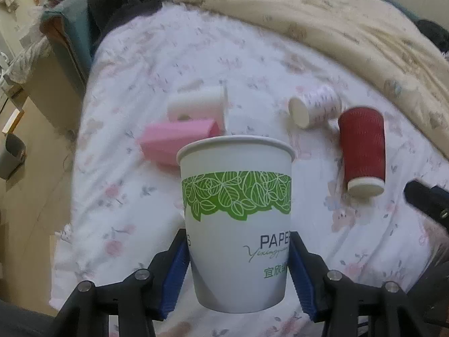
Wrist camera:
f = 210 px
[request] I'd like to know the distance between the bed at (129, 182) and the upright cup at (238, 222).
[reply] 225 mm
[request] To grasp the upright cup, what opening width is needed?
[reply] 51 mm
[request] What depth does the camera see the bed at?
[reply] 255 mm
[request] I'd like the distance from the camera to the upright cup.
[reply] 86 mm
